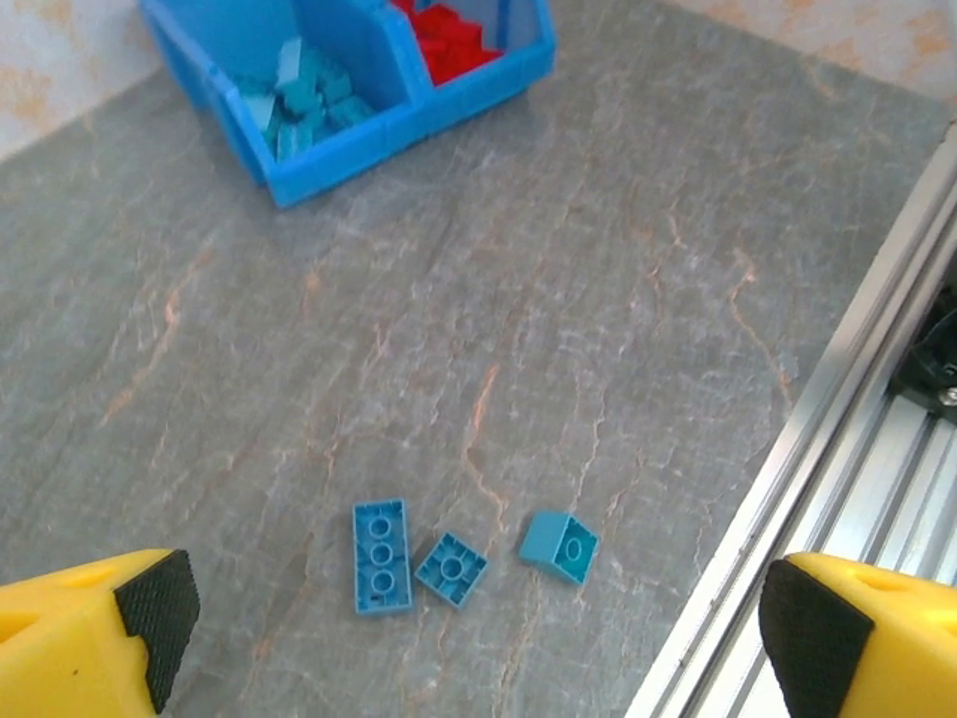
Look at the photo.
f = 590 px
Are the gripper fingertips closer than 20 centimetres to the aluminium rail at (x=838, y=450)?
no
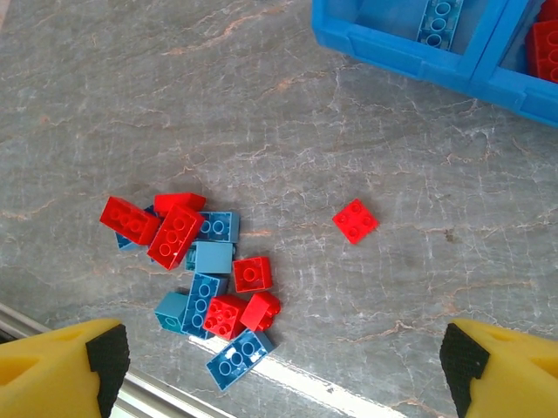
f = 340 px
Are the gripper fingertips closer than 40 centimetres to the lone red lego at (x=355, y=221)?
yes
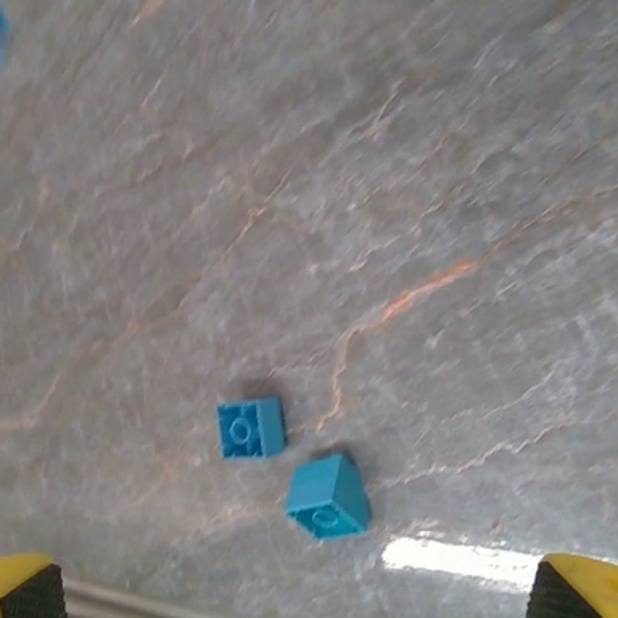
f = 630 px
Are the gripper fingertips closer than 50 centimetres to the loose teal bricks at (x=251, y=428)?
yes
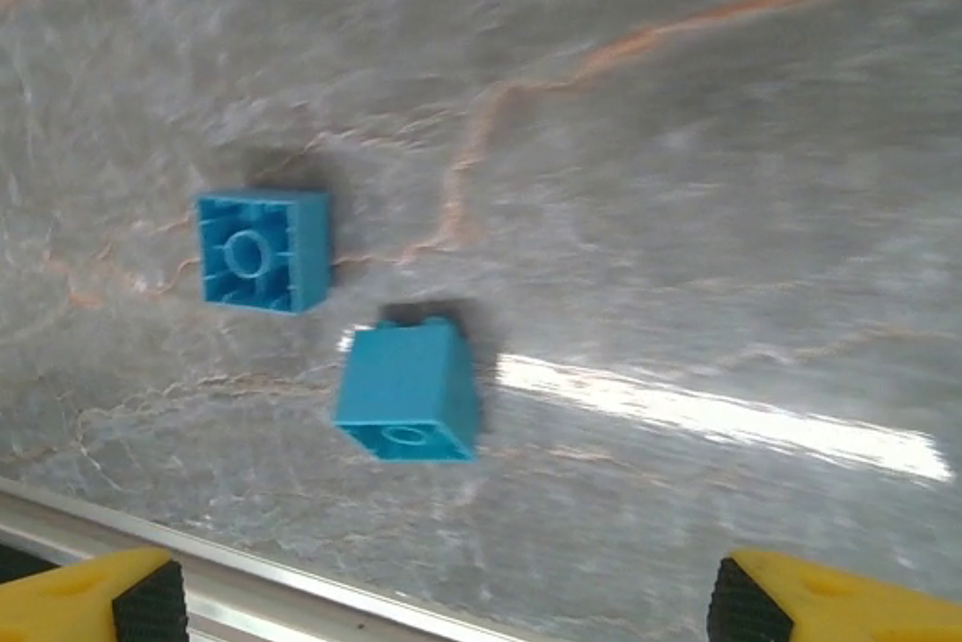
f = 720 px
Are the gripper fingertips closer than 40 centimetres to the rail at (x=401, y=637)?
yes
